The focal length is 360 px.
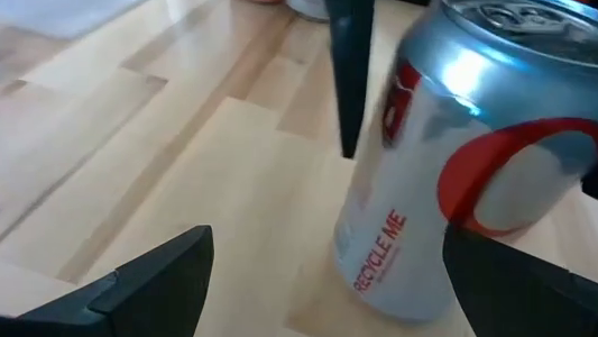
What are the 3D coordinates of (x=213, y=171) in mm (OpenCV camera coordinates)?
(-49, 2, 208)

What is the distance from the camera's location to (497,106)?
3.42 inches

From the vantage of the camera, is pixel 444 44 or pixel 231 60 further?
pixel 231 60

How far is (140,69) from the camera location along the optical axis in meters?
0.269

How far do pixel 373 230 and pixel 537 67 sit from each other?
2.83 inches

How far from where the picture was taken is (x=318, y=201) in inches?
7.98

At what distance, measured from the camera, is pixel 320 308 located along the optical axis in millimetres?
159

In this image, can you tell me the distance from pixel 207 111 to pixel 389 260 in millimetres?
164

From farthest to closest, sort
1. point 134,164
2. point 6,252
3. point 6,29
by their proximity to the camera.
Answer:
point 6,29
point 134,164
point 6,252

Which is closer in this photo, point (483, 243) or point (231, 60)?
point (483, 243)

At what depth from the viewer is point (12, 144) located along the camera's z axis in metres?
0.200

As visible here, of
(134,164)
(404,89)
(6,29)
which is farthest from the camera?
(6,29)

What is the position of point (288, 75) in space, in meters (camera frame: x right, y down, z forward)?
(-0.008, -0.074, 0.292)

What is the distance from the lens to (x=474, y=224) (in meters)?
0.106

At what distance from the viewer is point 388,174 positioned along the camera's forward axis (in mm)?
115

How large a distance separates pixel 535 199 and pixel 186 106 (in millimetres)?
211

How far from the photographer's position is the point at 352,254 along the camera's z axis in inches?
5.79

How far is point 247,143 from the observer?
0.751 feet

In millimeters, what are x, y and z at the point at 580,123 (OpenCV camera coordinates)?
(66, -11, 85)

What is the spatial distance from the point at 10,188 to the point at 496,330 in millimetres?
216

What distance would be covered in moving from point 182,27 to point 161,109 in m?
0.120

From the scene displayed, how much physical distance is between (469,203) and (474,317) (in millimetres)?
30

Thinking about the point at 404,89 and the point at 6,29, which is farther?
the point at 6,29
